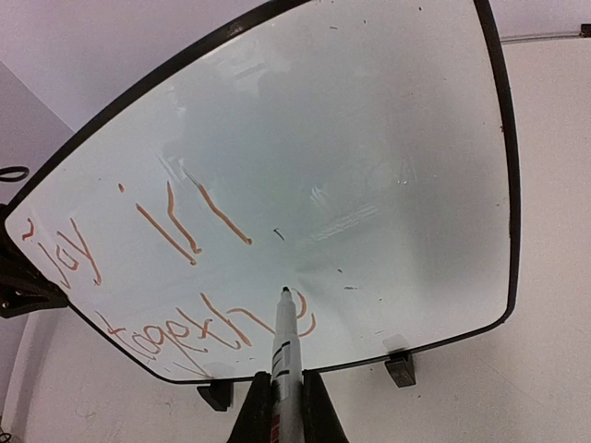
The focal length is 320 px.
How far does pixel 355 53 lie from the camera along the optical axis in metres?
0.097

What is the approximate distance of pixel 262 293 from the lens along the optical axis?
0.563ft

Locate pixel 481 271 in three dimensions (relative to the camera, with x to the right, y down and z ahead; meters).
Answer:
(0.105, 0.026, 0.151)

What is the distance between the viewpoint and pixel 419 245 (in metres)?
0.144

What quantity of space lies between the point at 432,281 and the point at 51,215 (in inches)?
8.25

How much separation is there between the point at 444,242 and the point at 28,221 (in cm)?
23.2

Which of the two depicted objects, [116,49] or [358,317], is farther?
[116,49]

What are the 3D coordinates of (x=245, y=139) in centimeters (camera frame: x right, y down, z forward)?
(-1.7, -3.2, 11.8)

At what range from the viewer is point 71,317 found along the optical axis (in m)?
0.437

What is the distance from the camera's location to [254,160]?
0.404 ft

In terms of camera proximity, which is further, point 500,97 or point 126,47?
point 126,47

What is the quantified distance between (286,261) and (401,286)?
0.064 m

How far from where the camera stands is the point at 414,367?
20.0 centimetres

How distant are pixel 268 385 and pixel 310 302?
3.66 inches

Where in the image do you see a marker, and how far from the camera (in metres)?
[287, 351], 0.104 metres

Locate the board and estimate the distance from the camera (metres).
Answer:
(388, 139), 0.115 metres

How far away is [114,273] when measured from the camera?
0.540 feet

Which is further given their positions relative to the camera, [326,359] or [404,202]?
[326,359]

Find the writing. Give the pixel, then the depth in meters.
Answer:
(192,262), 0.160 meters

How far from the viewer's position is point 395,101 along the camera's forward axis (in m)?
0.106
